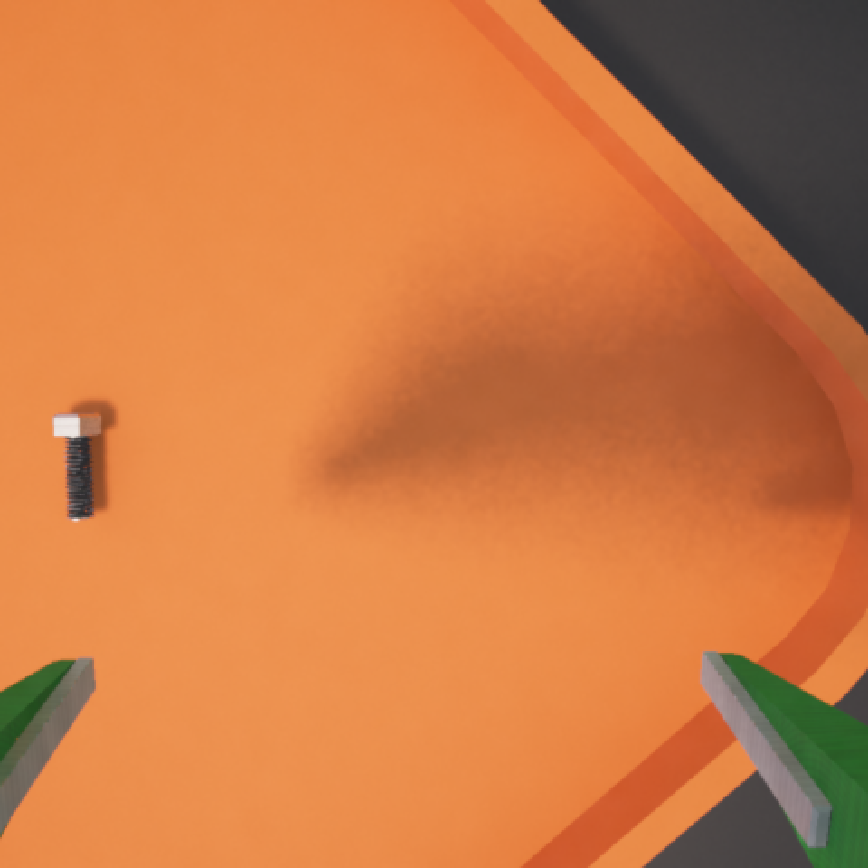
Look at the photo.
**Question:** need to line up on the bolt @ (78, 460), how much each way
Measure in metres.
**Answer:** Left: 0.069 m / up: 0.015 m.

**Question:** How far does the hand need to go straight ahead to be even with the tray @ (340, 433)? Measure in metres.
**Answer:** About 0.066 m.

**Question:** vertical offset, wrist-cam image, gripper line to the tray @ (340, 433)
Measure in metres.
**Answer:** Up: 0.021 m.

**Question:** Could you tell me the side and height adjustment to line the gripper up with the spot at pixel (501, 847)? Measure in metres.
**Answer:** Right: 0.021 m / down: 0.066 m.

**Question:** Give the along-axis distance from the fingertip plane to the bolt @ (78, 460). Measure in metres.
**Answer:** About 0.067 m.

**Question:** right of the claw: the tray @ (340, 433)?
**Answer:** No.

